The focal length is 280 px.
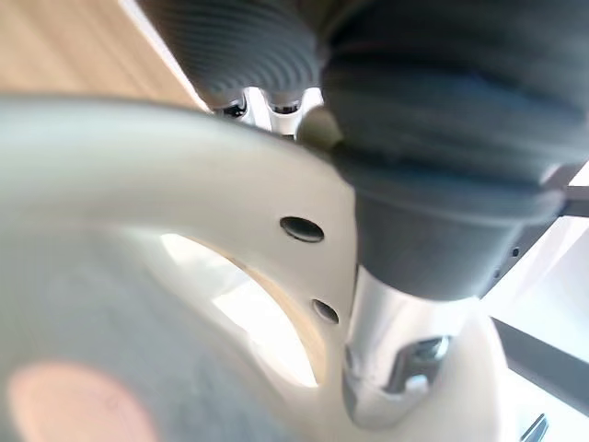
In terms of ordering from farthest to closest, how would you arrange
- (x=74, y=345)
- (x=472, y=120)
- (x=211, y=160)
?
1. (x=74, y=345)
2. (x=211, y=160)
3. (x=472, y=120)

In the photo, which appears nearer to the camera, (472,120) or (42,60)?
(472,120)

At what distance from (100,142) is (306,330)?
0.105 m

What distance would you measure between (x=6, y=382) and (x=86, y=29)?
11.8 centimetres

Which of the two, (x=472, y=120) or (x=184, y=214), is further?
(x=184, y=214)

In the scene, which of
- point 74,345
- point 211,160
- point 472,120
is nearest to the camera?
point 472,120

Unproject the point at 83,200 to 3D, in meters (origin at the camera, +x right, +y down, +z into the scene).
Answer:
(-0.070, -0.009, 0.089)

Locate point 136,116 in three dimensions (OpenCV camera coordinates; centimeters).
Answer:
(-4.6, -3.1, 7.7)

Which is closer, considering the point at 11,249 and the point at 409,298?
the point at 409,298

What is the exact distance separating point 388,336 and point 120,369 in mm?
96

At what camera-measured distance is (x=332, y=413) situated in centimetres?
12.5

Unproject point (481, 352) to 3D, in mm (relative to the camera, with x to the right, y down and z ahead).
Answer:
(49, 34, 77)

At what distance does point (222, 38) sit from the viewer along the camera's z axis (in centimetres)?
6.2

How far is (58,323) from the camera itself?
0.307 feet

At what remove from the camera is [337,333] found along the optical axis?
0.351 ft

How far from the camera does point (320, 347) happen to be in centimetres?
12.5

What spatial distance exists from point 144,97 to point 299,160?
0.078 m

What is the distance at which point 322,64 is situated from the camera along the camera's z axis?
0.055 m

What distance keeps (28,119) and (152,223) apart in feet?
0.141

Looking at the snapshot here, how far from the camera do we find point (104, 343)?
10.0 centimetres

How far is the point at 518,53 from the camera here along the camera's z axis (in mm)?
40

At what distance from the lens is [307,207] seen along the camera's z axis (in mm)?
68

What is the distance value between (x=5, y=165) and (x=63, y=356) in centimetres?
6.2
